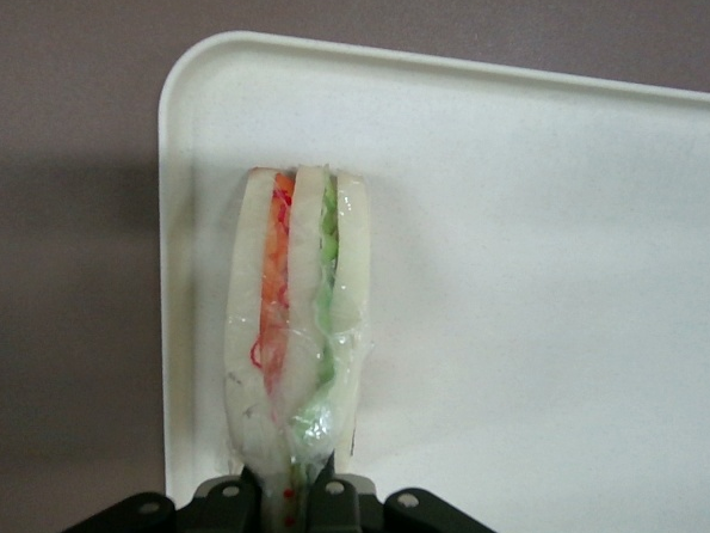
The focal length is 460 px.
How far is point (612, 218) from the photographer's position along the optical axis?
0.728 ft

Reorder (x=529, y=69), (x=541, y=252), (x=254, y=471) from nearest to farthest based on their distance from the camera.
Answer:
(x=254, y=471)
(x=529, y=69)
(x=541, y=252)

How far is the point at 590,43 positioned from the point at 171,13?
17.6 cm

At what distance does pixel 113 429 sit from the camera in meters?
0.230

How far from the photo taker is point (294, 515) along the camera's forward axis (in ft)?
0.385

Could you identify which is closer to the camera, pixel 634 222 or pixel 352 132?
pixel 352 132

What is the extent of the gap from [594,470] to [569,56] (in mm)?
220

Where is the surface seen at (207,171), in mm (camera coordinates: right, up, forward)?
(-64, 41, 200)

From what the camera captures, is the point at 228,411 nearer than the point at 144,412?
Yes

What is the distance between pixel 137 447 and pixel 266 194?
15.5 centimetres

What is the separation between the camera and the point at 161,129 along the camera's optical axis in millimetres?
190

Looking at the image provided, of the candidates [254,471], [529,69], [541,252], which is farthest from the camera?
[541,252]

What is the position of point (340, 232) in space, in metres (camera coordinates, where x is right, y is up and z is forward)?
(-0.005, 0.012, 0.159)

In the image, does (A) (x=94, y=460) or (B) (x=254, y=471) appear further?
(A) (x=94, y=460)

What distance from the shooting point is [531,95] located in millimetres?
204

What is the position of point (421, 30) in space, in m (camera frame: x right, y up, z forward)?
(0.028, 0.098, 0.195)

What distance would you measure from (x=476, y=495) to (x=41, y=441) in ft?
0.759

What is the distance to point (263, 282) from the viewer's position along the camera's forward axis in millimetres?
147

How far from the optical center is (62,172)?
0.648 ft

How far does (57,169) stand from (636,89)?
9.99 inches

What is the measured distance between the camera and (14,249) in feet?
0.669

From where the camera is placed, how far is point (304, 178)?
174 mm
